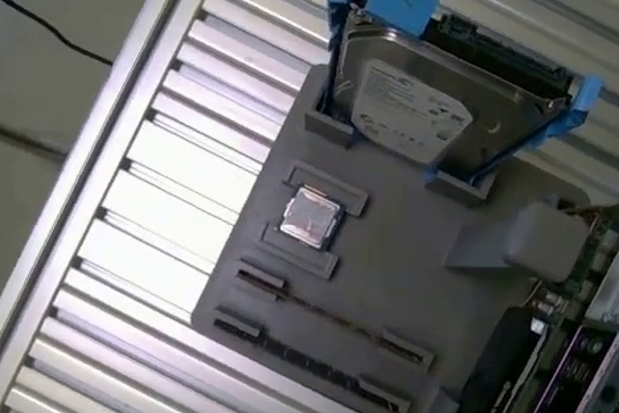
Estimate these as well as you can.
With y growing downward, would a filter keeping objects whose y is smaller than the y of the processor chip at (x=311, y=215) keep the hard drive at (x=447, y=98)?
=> Yes.
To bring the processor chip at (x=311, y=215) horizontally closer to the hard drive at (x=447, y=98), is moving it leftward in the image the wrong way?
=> Yes.
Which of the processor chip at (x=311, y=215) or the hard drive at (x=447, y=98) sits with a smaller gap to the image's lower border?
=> The processor chip.
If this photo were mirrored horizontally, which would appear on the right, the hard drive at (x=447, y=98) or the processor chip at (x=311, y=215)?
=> The processor chip.
